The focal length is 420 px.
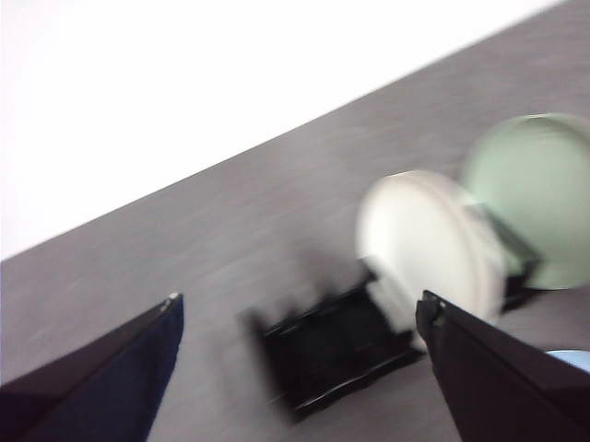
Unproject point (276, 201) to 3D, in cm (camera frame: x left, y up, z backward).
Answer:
(4.6, 3.6, -73.0)

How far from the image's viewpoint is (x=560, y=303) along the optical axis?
1.644 feet

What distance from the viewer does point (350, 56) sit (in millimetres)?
788

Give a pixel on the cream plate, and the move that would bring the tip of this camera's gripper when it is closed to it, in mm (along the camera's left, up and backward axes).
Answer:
(424, 243), offset (-142, 1, -352)

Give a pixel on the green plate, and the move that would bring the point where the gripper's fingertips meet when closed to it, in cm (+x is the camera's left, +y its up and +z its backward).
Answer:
[535, 197], offset (-27.8, 5.6, -37.0)

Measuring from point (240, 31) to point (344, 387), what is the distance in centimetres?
55.9

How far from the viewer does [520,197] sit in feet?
1.69

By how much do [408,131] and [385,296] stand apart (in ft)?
1.17

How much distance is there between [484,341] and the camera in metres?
0.10

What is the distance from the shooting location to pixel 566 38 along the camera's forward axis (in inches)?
32.90

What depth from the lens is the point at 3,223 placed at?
744mm

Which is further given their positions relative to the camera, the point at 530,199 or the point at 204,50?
the point at 204,50

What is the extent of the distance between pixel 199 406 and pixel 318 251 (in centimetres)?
26.4

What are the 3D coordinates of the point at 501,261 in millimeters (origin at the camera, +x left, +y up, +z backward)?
(-238, -48, -502)

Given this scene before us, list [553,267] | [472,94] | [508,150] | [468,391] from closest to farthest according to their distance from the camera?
[468,391]
[553,267]
[508,150]
[472,94]

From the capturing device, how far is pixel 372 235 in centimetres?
53.7

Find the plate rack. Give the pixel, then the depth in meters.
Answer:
(336, 345), 0.509 meters

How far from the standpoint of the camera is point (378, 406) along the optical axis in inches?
18.54

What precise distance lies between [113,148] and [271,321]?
1.379 ft
